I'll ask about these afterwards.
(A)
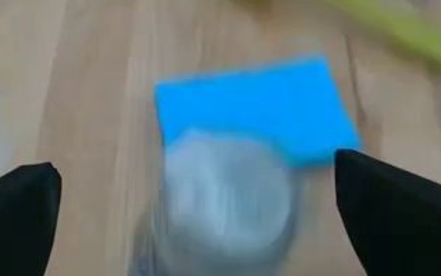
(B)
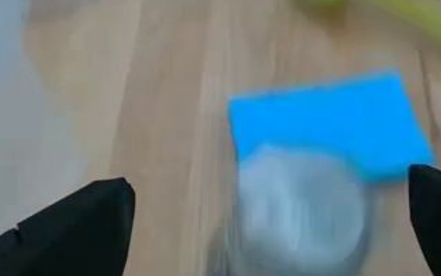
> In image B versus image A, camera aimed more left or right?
left
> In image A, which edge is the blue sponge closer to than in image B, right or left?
left
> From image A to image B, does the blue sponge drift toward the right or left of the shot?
right
